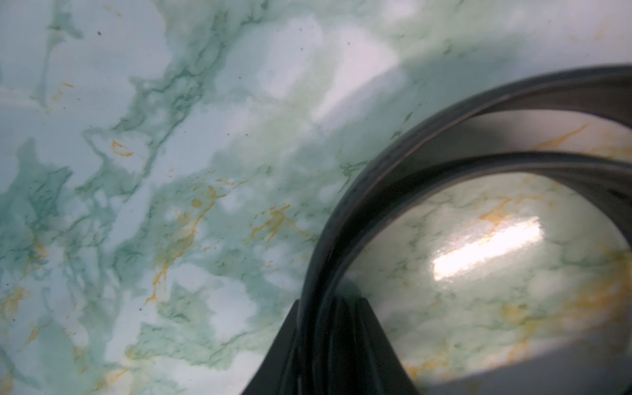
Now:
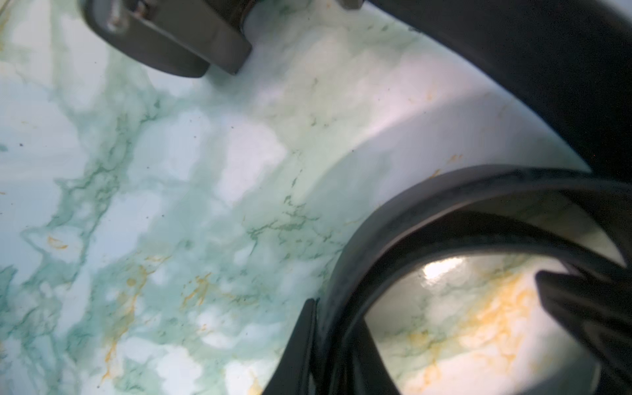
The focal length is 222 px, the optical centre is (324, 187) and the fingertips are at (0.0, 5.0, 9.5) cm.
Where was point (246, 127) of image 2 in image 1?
[365, 46]
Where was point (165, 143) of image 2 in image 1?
[264, 52]
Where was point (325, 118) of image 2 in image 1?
[462, 47]
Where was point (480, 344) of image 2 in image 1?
[585, 329]
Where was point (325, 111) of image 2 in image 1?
[464, 37]
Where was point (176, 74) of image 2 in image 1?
out of view
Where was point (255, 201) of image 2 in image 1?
[357, 133]
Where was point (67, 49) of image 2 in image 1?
out of view
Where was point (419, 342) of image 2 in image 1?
[513, 316]
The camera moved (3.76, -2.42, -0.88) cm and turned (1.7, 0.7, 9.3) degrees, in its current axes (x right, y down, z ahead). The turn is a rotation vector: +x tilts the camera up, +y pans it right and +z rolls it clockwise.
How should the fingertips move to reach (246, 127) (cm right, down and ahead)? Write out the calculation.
In image 1: (365, 46)
Lens distortion: small
Without the rotation = (365, 46) rotated by (-1.7, -0.7, -9.3) degrees = (339, 51)
Shift in x = 339 - 246 = 93 px
Pixels from centre = 339 - 324 = 15 px
Depth = (focal length × move right - pixels from centre × move ahead) / shift = (222 × 3.76 - 15 × (-0.88)) / 93 = (834.72 - (-13.2)) / 93 = 847.92 / 93 = 9.1 cm
Right of the camera ≈ -3.2 cm
Down from the camera ≈ -2.3 cm
Offset = (right, down, depth) - fingertips = (-3.2, -2.3, 9.1) - (0.0, 5.0, 9.5) = (-3.2, -7.3, -0.4) cm
Between the fingers? no
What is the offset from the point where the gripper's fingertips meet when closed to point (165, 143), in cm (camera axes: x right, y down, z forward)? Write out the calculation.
In image 1: (264, 52)
Lens distortion: small
Without the rotation = (264, 52) rotated by (-1.7, -0.7, -9.3) degrees = (242, 72)
Shift in x = 242 - 165 = 77 px
Pixels from centre = 242 - 324 = -82 px
Depth = (focal length × move right - pixels from centre × move ahead) / shift = (222 × 3.76 - (-82) × (-0.88)) / 77 = (834.72 - 72.16) / 77 = 762.56 / 77 = 9.9 cm
Right of the camera = (x - centre x) × depth / focal length = (165 - 324) × 9.9 / 222 = -7.1 cm
Down from the camera = (y - centre y) × depth / focal length = (143 - 187) × 9.9 / 222 = -2.0 cm
Offset = (right, down, depth) - fingertips = (-7.1, -2.0, 9.9) - (0.0, 5.0, 9.5) = (-7.1, -7.0, 0.4) cm
Between the fingers? no
